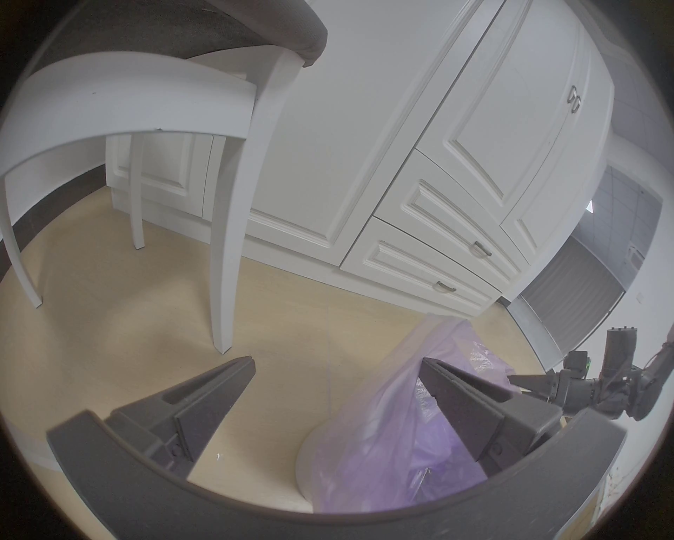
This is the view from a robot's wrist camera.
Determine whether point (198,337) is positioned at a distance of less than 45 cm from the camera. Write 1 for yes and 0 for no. 1
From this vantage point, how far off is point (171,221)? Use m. Approx. 0.403 m
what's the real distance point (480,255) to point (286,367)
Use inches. Approx. 26.6 in
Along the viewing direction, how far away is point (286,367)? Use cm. Approx. 33.5 cm
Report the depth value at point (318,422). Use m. Approx. 0.278 m
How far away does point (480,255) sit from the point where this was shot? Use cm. Approx. 52.6 cm
